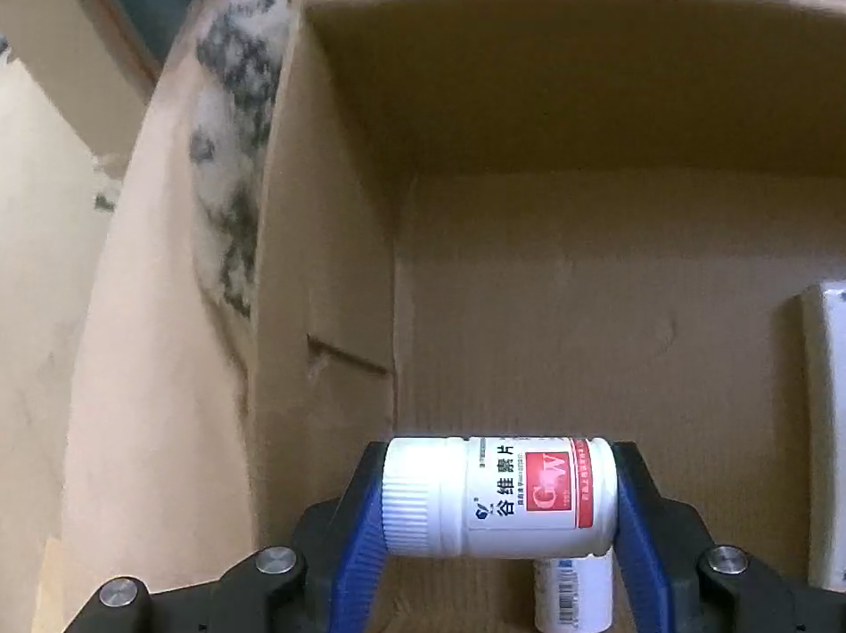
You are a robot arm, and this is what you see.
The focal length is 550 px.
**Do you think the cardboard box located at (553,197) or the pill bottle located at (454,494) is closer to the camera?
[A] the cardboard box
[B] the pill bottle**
B

